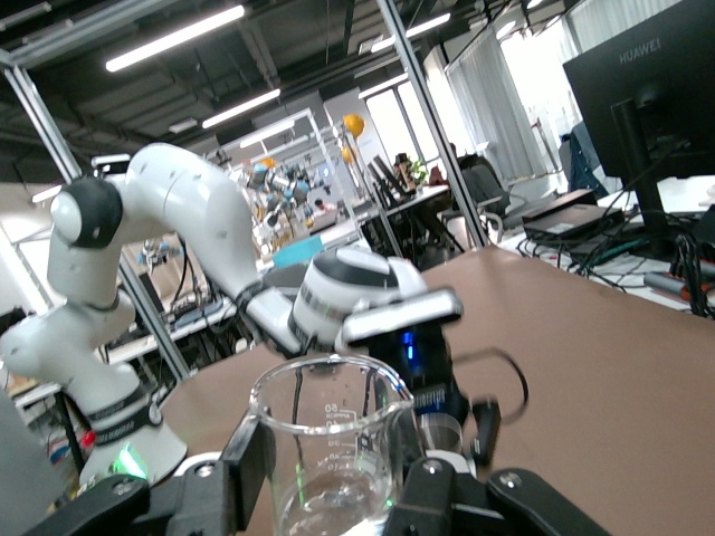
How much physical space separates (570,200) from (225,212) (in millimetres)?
1197

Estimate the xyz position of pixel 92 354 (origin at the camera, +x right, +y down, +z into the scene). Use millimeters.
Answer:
(-493, 156, 789)

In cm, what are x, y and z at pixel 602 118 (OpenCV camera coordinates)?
(57.1, -35.6, 101.0)

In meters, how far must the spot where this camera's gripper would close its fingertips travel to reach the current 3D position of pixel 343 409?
0.011

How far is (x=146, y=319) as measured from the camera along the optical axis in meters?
1.456

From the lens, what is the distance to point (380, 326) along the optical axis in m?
0.363

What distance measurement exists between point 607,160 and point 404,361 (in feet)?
3.258

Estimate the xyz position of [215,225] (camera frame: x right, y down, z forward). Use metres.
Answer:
(-0.192, -0.059, 0.570)

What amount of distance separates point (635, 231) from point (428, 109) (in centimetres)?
73.8

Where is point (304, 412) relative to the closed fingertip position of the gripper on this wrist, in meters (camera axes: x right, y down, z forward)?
(-0.011, -0.003, 0.007)

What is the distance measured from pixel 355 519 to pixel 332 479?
0.056ft

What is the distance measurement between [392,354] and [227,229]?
12.55 inches

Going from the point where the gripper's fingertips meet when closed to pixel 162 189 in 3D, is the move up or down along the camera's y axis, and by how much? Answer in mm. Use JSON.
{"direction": "up", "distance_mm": 171}

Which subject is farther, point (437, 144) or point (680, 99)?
point (437, 144)

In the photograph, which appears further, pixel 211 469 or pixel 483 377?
pixel 483 377

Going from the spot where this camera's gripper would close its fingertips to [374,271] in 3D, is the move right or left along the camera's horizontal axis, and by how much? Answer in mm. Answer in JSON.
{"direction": "right", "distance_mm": 26}

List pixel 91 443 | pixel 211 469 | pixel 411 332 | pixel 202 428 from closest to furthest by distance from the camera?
pixel 211 469, pixel 411 332, pixel 91 443, pixel 202 428

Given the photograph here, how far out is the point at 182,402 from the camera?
1292 mm

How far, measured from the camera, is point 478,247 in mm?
1523

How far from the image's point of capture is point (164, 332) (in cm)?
148.4

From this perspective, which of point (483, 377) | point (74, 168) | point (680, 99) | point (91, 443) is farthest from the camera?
point (74, 168)

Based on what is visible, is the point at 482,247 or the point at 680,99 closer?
the point at 680,99

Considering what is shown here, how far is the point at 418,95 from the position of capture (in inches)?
55.51

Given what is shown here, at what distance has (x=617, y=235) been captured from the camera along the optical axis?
38.72 inches

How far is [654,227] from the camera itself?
88.7 cm

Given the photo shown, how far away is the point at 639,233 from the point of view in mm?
960

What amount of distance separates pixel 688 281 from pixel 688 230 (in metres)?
0.250
